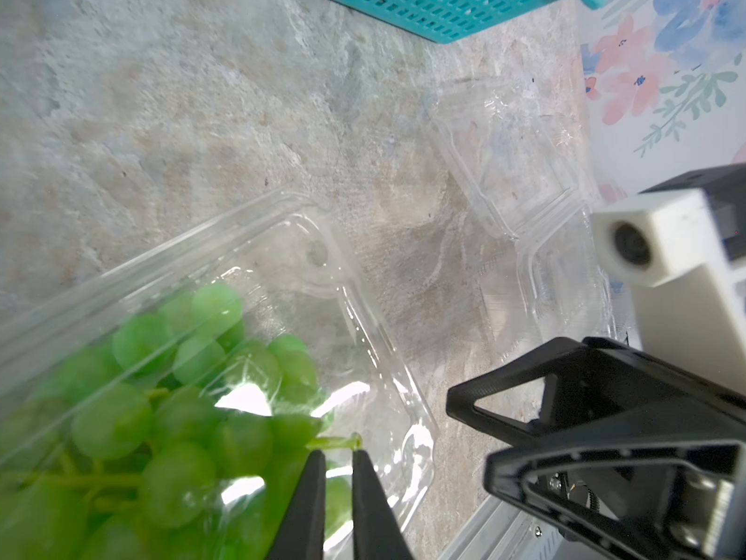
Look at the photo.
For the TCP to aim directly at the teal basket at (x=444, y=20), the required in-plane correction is 7.6 cm to the right and 14.6 cm up.
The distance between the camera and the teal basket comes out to 22.8 cm.
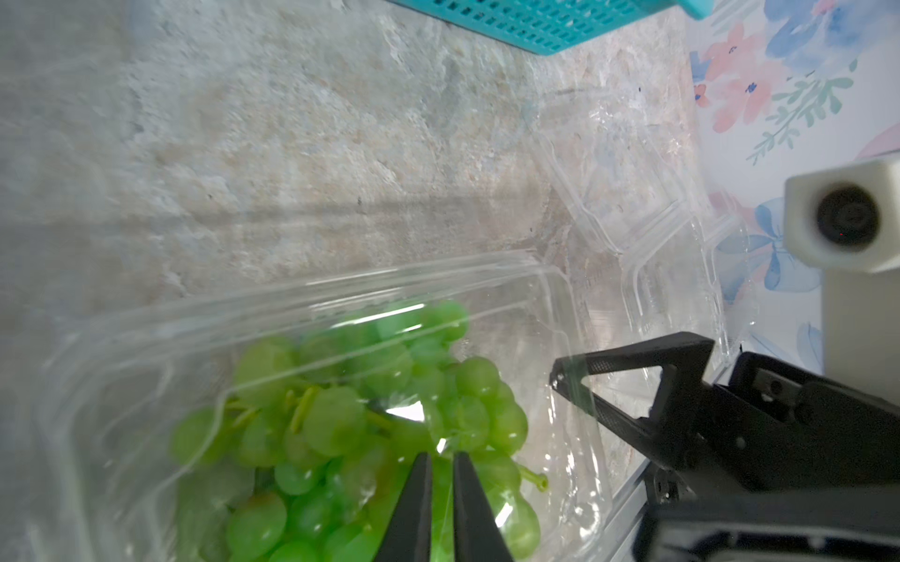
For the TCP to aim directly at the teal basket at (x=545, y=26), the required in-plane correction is 7.1 cm to the right and 14.1 cm up.
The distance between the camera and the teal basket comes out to 21.9 cm.
